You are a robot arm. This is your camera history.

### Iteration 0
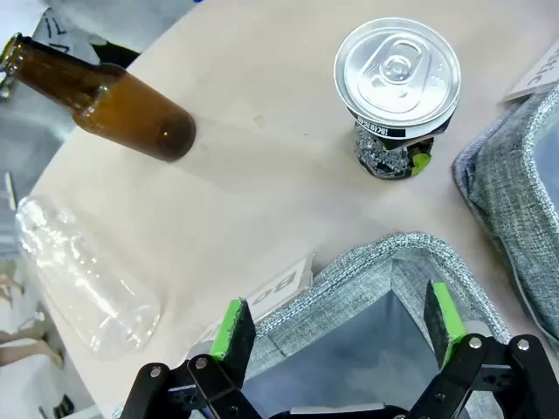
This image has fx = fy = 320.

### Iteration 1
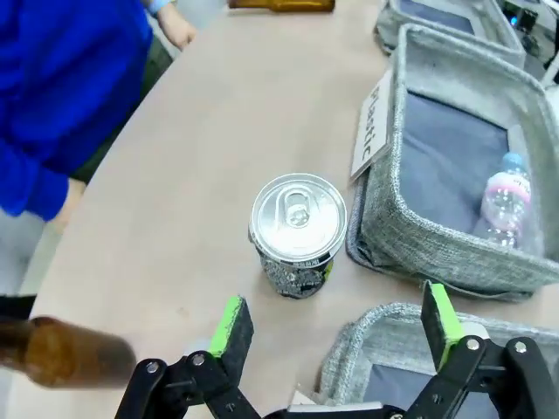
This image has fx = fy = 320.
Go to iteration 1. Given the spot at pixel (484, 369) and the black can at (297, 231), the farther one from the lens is the black can at (297, 231).
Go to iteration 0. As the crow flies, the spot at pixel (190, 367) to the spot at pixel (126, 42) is 1970 millimetres.
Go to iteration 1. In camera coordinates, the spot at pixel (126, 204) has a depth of 333 millimetres.
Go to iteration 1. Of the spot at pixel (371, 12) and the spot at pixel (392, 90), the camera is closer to the spot at pixel (392, 90).
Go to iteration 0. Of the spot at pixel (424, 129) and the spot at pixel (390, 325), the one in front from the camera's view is the spot at pixel (424, 129).
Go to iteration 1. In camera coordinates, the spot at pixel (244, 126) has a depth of 375 millimetres.
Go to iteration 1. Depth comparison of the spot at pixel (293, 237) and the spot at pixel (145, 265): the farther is the spot at pixel (145, 265).
